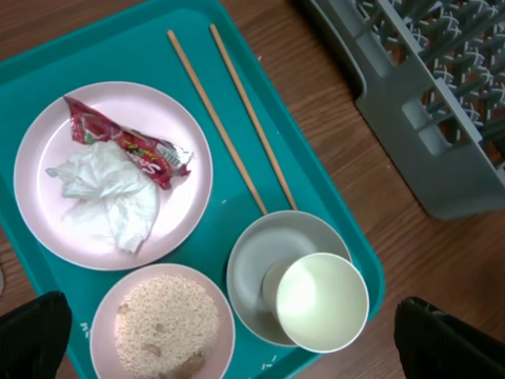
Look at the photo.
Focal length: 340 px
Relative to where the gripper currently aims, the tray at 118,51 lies 5 inches left and 2 inches up.
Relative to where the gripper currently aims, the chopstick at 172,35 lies 3 inches left and 2 inches up.
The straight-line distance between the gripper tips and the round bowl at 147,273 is 9 inches.
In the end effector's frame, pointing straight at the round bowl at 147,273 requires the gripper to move down.
